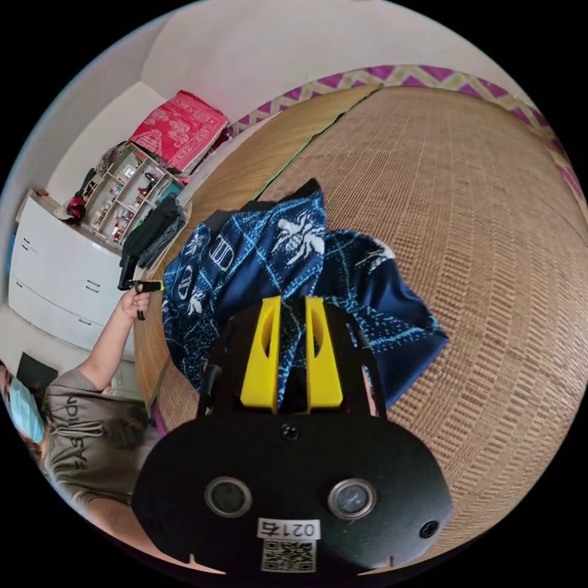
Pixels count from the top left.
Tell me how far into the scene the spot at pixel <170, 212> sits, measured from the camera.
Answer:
About 0.66 meters
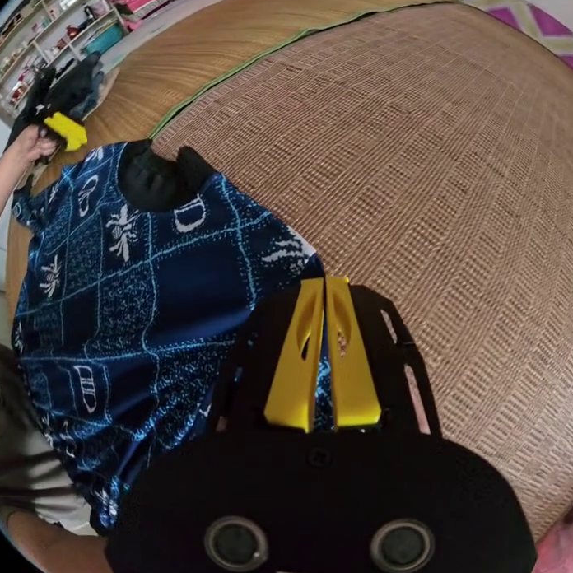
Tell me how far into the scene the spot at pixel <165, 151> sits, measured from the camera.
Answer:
About 0.26 meters
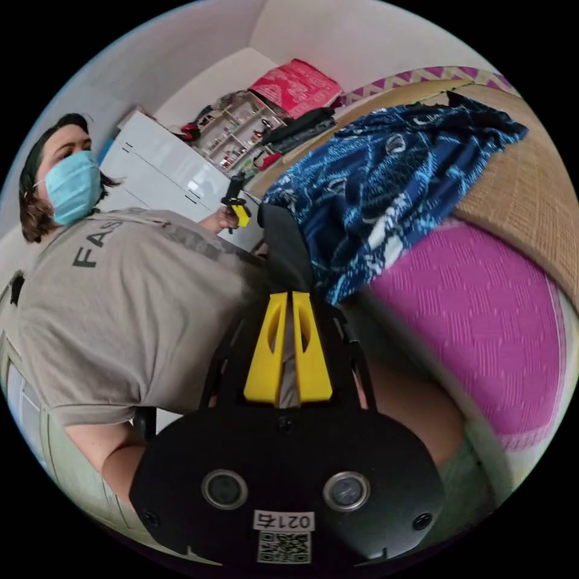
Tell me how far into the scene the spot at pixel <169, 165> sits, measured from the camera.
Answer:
About 1.59 meters
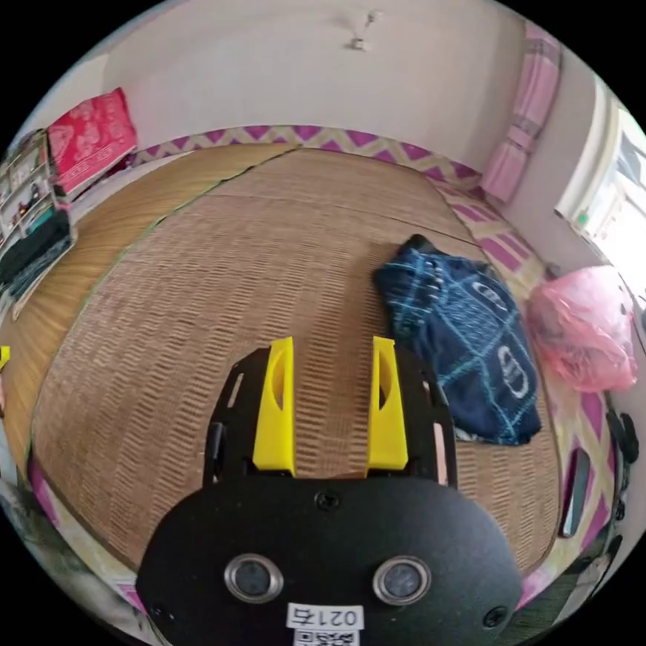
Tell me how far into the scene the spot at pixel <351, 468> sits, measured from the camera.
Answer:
About 0.20 meters
